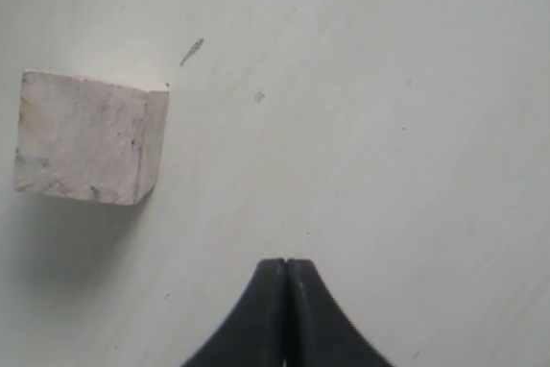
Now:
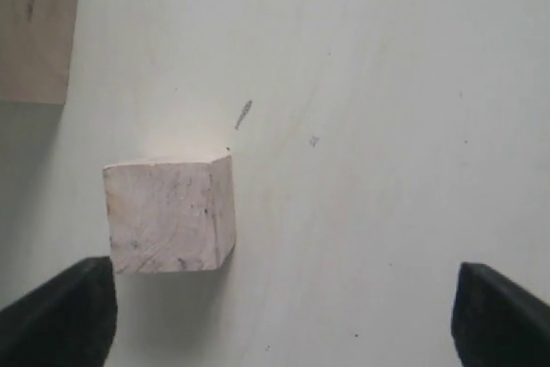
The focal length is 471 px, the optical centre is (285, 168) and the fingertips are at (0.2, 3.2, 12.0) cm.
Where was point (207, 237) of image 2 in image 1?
[129, 171]
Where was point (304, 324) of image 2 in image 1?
[210, 277]
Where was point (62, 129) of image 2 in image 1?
out of view
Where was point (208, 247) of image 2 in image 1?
[128, 181]
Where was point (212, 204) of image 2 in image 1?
[141, 136]
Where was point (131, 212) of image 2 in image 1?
[46, 127]
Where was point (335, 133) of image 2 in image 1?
[282, 94]
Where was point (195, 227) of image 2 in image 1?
[117, 157]
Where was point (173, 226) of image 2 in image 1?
[92, 150]
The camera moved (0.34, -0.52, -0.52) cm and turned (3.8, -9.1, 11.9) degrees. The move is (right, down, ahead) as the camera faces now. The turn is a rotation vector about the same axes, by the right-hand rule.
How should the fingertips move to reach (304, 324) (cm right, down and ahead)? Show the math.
In image 1: (210, 277)
Lens distortion: small
Corrected for the turn = (210, 277) rotated by (-3.8, 9.1, -11.9) degrees = (312, 315)
Shift in y = 315 − 324 = -9 px, too small to triangulate
Depth by eye ≈ 20.9 cm
Right of the camera = (x − centre x) × depth ÷ focal length = (304 − 285) × 20.9 ÷ 471 = 0.8 cm
Down from the camera = (y − centre y) × depth ÷ focal length = (324 − 168) × 20.9 ÷ 471 = 6.9 cm
From the fingertips = (right, down, depth) − fingertips = (0.8, 6.9, 20.9) − (0.2, 3.2, 12.0) = (0.6, 3.7, 8.9) cm
Would the fingertips close on that exact spot? no
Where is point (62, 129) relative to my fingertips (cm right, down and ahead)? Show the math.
In image 1: out of view, so can't triangulate
Depth by eye ≈ 20.8 cm
Right of the camera = (x − centre x) × depth ÷ focal length = (62 − 285) × 20.8 ÷ 471 = -9.8 cm
Down from the camera = (y − centre y) × depth ÷ focal length = (129 − 168) × 20.8 ÷ 471 = -1.7 cm
From the fingertips = (right, down, depth) − fingertips = (-9.8, -1.7, 20.8) − (0.2, 3.2, 12.0) = (-10.0, -4.9, 8.8) cm
Would the fingertips close on that exact spot? no
